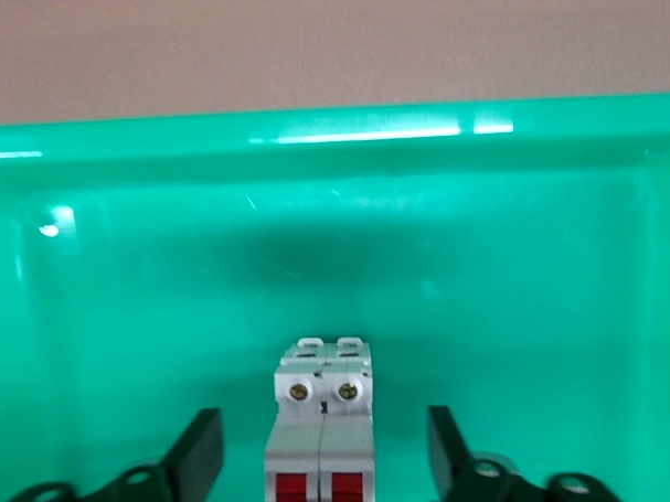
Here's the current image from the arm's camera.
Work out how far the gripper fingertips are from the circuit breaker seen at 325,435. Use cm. approx 2.1 cm
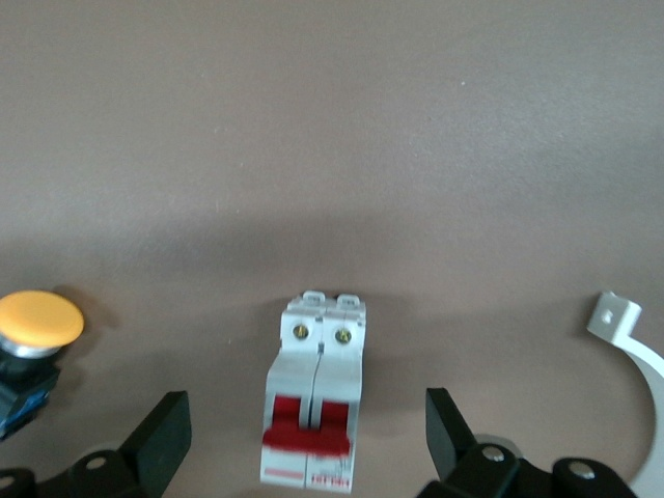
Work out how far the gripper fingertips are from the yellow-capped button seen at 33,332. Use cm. approx 13.7 cm
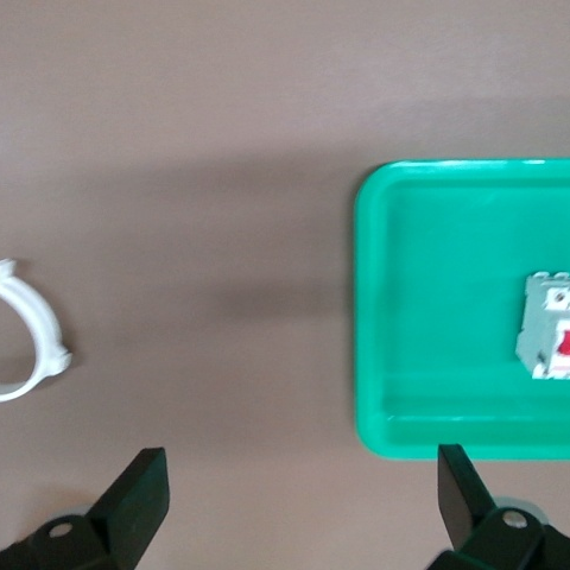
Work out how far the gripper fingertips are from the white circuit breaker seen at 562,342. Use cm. approx 24.6 cm
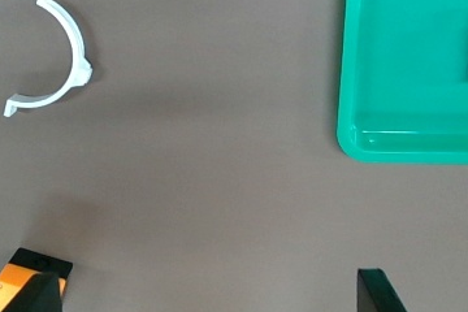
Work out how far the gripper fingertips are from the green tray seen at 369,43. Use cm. approx 41.6 cm
